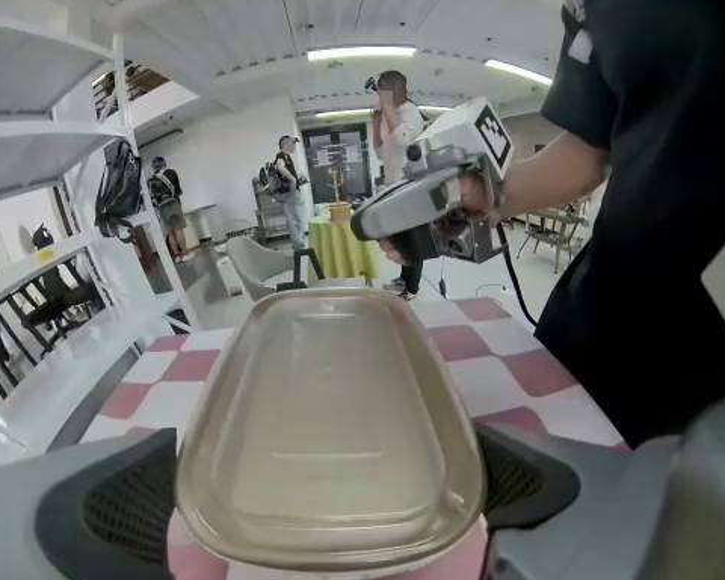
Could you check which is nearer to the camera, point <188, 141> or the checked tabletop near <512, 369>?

the checked tabletop near <512, 369>

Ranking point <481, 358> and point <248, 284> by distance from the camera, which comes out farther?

point <248, 284>

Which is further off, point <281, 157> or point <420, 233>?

point <281, 157>

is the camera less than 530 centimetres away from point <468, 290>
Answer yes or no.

yes

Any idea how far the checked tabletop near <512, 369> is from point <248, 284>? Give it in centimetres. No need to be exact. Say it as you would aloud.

ninety-nine centimetres

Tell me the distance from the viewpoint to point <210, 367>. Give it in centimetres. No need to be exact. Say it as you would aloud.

twenty-six centimetres

